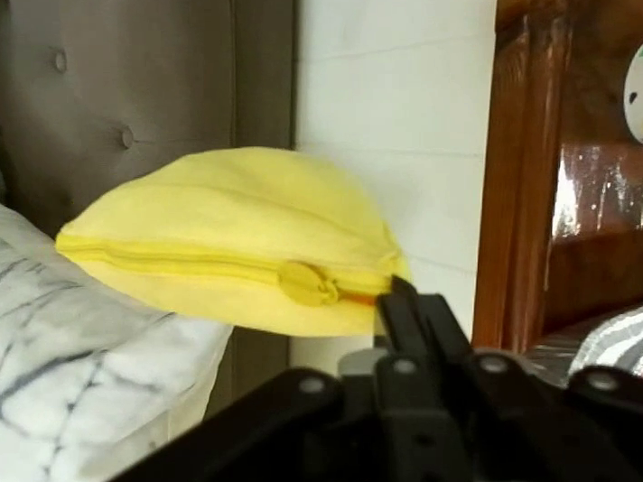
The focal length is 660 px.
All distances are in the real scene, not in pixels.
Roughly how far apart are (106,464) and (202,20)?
0.382m

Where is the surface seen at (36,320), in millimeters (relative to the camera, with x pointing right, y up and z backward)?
(-208, -58, -474)

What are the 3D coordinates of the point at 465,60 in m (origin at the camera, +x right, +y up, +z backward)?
(0.091, 0.114, -0.427)

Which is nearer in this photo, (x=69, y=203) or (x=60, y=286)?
(x=60, y=286)

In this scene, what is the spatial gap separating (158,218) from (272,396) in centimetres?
9.6

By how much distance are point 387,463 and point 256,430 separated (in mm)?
23

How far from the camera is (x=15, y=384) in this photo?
1.470ft

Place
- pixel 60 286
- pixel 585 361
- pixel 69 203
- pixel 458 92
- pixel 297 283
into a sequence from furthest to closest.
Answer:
pixel 69 203, pixel 60 286, pixel 458 92, pixel 585 361, pixel 297 283

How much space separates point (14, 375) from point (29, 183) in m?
0.330

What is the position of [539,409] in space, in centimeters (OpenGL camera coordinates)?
(3.5, -2.7, -10.8)

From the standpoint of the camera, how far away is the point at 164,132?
60.3 cm

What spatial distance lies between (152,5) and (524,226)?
0.405 meters

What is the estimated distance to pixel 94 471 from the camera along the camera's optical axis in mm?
435

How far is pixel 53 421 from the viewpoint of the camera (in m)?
0.431

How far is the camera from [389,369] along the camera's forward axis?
0.127 metres

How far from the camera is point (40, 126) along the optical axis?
696 mm

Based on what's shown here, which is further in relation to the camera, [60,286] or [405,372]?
[60,286]

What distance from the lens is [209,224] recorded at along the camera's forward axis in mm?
191

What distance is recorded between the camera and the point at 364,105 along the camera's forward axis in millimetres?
526

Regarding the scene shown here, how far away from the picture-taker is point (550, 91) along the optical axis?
13.44 inches

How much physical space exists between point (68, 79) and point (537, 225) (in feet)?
1.651

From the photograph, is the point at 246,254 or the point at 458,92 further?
the point at 458,92

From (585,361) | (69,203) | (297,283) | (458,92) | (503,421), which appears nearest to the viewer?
(503,421)
